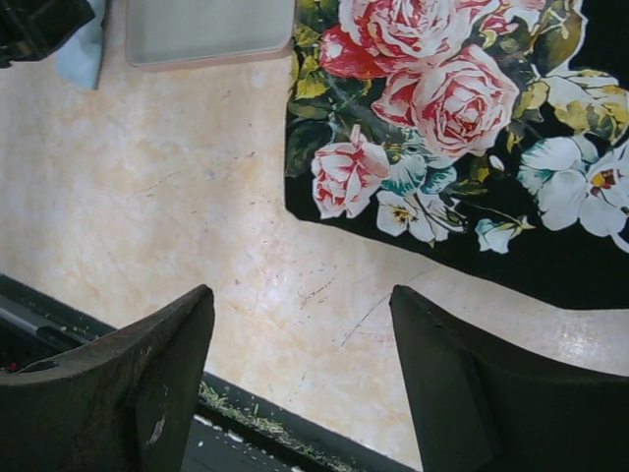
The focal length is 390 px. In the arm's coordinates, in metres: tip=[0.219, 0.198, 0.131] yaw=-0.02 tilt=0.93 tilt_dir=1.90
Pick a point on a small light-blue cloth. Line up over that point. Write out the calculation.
Small light-blue cloth: at (80, 58)
Going straight down, the gripper lands at: (382, 266)
Offset right in the picture ≈ -0.289 m
Offset up in the picture ≈ 0.185 m
Picture right, in the arm's axes = (cos(yaw), sin(yaw)) = (cos(-0.02), sin(-0.02)) = (1.000, -0.020)
Picture up, in the arm's axes = (-sin(yaw), cos(yaw)) = (0.020, 1.000)
Move = offset right · picture right + offset up · picture up = -0.289 · (1.000, -0.020) + 0.185 · (0.020, 1.000) = (-0.285, 0.191) m
Target = tip + move = (0.219, 0.198) + (-0.285, 0.191) = (-0.066, 0.389) m
Distance to move = √((-0.285)² + 0.191²) = 0.343 m
Lined up already (within 0.02 m)? 0.343 ≥ 0.02, so no
